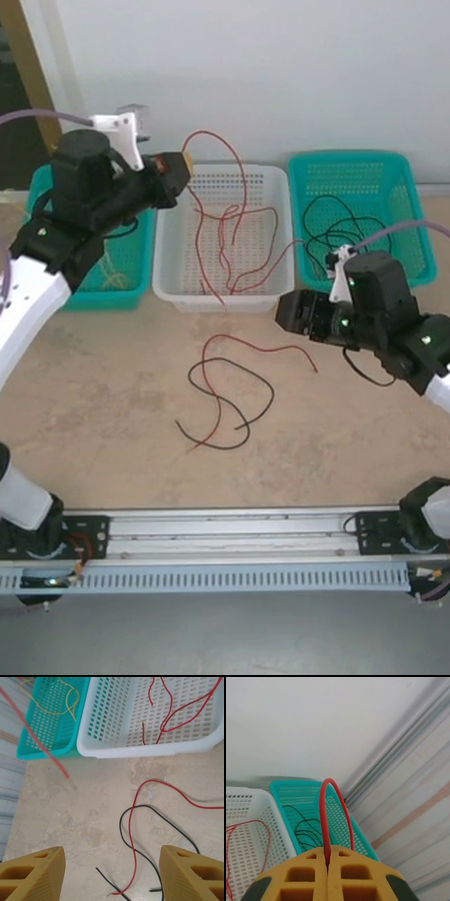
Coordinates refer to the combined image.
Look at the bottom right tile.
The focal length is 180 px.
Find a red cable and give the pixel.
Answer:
(323, 812)

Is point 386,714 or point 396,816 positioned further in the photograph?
point 396,816

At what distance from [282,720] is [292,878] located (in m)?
0.476

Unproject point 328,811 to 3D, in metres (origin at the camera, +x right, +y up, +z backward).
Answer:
(-0.037, -0.087, -0.698)

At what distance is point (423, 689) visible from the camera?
673 millimetres

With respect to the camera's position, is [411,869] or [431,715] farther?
[411,869]

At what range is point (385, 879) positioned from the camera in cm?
6.2

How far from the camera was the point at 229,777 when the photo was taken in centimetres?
53.2

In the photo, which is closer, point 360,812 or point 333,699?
point 333,699

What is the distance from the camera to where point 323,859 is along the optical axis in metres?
0.075

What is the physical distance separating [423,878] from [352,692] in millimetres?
702

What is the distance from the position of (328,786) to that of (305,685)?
0.368 metres

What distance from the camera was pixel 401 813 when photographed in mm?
764

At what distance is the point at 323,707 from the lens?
506 millimetres

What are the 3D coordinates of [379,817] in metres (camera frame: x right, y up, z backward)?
(0.184, -0.129, -0.832)

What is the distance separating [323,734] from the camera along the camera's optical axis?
1.929 ft

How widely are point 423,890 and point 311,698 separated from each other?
0.769m

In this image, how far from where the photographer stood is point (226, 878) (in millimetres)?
386
